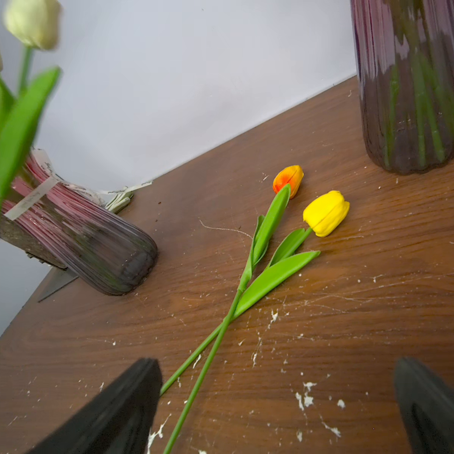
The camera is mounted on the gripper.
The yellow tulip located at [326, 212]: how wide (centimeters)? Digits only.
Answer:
4.2
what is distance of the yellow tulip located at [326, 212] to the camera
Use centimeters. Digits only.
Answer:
24.7
